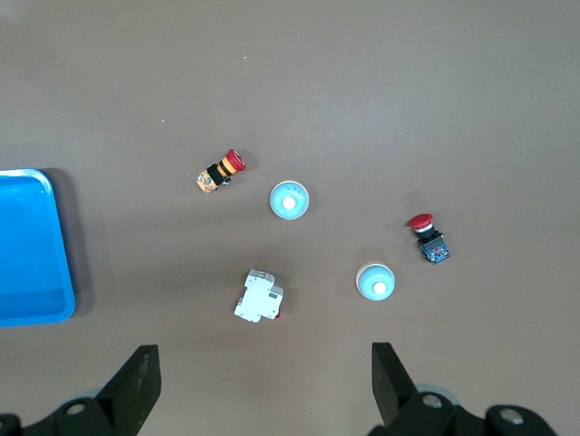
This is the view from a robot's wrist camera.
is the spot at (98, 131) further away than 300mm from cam yes
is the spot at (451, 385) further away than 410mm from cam yes
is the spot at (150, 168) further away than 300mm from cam yes
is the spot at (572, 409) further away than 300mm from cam yes
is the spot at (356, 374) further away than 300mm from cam yes
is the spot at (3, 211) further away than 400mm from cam yes
